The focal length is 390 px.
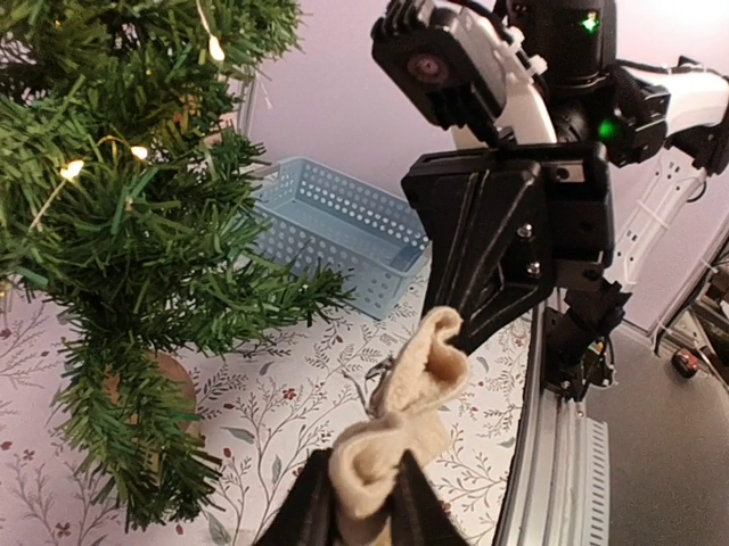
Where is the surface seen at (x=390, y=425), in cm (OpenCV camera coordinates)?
(0.7, 3.9, 9.0)

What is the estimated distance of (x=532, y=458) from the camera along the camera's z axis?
1.197 feet

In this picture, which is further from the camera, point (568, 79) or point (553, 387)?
point (553, 387)

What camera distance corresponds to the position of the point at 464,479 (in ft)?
1.086

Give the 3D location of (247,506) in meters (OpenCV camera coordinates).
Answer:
(-0.091, 0.192, 0.262)

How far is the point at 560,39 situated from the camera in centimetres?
15.7

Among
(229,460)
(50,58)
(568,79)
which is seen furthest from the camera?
(229,460)

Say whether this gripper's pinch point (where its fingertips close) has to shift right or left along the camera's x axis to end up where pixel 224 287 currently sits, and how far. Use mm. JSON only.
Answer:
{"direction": "left", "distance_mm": 48}

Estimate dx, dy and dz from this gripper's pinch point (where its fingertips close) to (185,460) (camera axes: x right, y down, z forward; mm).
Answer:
(-73, 27, 42)

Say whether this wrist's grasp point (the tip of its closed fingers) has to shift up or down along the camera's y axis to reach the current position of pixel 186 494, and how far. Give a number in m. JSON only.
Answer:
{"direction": "down", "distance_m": 0.038}

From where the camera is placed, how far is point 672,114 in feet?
0.724

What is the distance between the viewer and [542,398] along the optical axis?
446 mm

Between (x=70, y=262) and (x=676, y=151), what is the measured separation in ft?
1.826

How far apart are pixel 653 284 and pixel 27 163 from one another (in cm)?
86.4

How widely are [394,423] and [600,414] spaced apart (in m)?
0.505

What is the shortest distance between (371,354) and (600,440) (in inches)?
12.79

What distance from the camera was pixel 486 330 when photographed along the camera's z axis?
15.0 centimetres

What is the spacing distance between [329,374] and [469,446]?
168mm

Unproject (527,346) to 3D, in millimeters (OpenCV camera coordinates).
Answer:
(246, 116, 530)

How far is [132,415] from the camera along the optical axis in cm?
15.7

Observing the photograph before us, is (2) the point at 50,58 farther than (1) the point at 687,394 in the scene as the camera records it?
No

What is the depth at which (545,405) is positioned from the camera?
438 millimetres

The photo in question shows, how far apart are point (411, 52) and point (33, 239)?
0.133 m

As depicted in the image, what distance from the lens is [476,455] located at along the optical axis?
1.173ft

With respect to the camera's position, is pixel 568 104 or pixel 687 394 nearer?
pixel 568 104

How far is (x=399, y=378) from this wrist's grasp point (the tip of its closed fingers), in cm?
2.7

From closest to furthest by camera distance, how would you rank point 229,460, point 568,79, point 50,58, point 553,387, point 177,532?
point 50,58
point 568,79
point 177,532
point 229,460
point 553,387
